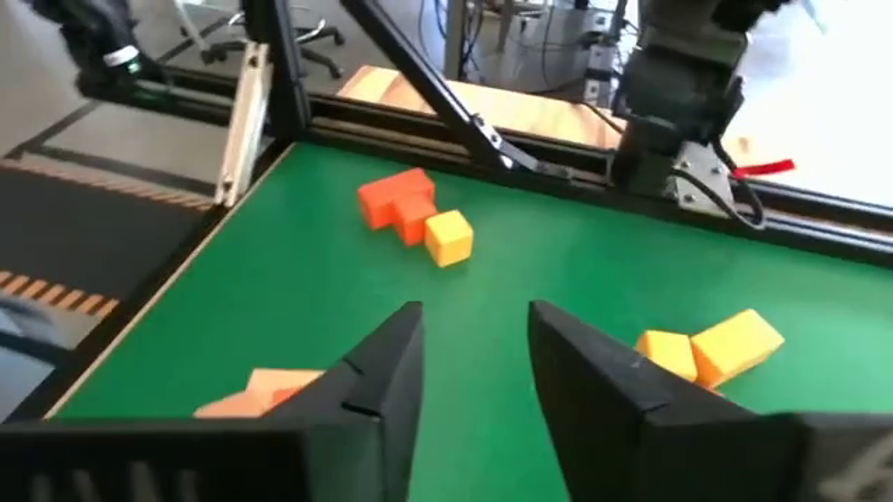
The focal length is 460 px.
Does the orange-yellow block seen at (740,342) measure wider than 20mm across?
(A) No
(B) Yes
(B) Yes

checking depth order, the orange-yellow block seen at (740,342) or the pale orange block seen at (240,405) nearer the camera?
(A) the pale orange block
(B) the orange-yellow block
(A) the pale orange block

